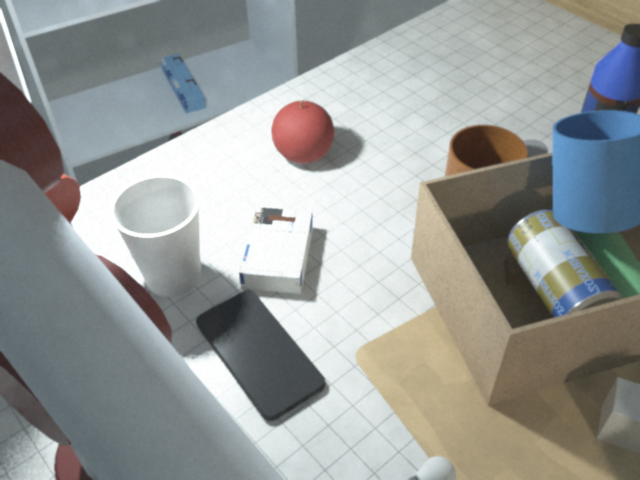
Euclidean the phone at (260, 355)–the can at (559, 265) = 31.3 centimetres
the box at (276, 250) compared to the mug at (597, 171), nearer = the mug
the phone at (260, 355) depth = 72.4 centimetres
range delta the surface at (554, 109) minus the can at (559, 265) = 30.8 centimetres
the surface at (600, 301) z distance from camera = 67.1 centimetres
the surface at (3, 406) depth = 69.8 centimetres
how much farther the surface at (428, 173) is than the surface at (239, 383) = 21.4 centimetres
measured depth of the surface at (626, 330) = 66.2 centimetres
